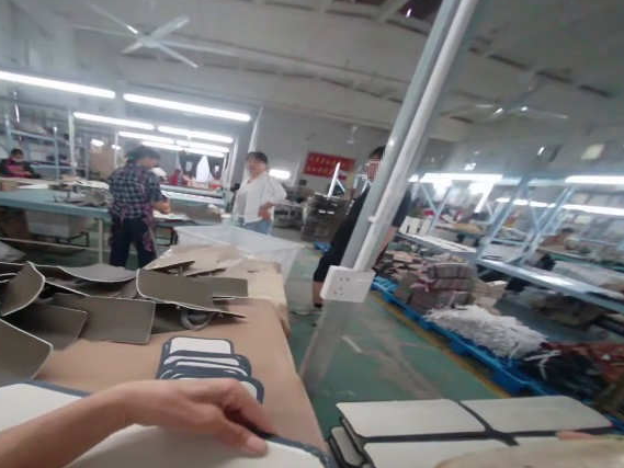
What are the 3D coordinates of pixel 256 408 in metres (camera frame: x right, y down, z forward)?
(-0.039, 0.171, 0.225)

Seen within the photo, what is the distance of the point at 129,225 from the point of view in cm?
279.1

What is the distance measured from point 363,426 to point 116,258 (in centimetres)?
317.1

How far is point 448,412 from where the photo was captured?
0.793 meters

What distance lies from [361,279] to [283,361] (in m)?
0.411

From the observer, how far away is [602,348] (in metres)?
2.397

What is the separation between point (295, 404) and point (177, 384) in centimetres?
59.0

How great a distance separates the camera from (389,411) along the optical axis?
2.439ft

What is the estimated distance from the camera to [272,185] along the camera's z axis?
9.715ft

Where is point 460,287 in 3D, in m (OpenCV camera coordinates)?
(1.311, 0.644, 3.288)

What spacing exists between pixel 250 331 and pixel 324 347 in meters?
0.335

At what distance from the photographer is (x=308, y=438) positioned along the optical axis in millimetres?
576

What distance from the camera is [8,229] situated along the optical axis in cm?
333.6

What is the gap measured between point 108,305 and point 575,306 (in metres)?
4.714

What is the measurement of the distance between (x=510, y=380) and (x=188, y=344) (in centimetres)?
255.5

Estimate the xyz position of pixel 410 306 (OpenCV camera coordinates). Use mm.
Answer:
(988, 975, 3575)

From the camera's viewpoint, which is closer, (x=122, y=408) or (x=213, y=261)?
(x=122, y=408)

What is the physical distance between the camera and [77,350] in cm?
71.6

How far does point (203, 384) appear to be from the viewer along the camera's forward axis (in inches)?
8.27
